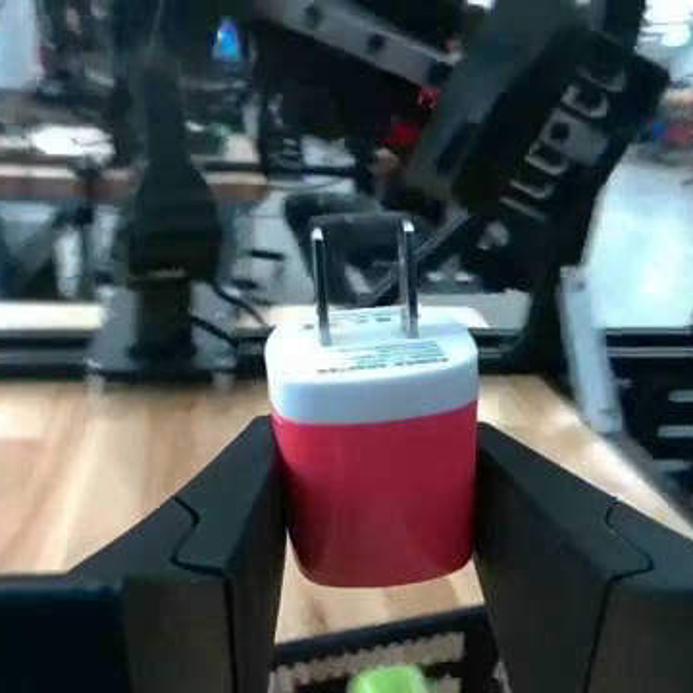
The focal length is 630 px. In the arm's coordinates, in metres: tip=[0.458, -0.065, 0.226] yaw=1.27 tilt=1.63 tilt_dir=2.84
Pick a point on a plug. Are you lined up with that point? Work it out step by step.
Plug: at (374, 459)
Going straight down, the gripper lands at: (375, 460)
Gap right in the image: about -0.003 m
Gap up in the image: about -0.020 m
Image right, in the arm's axes = (cos(yaw), sin(yaw)) = (cos(1.27), sin(1.27)) = (0.296, 0.955)
Image up, in the arm's axes = (-sin(yaw), cos(yaw)) = (-0.955, 0.296)
Move = gap right * image right + gap up * image up = -0.003 * (0.296, 0.955) + (-0.020) * (-0.955, 0.296) = (0.018, -0.009) m
New position = tip + move = (0.458, -0.065) + (0.018, -0.009) = (0.476, -0.074) m
Distance to move = sqrt(0.018^2 + (-0.009)^2) = 0.02012 m
Lined up (within 0.02 m)? 0.02012 >= 0.02, so no
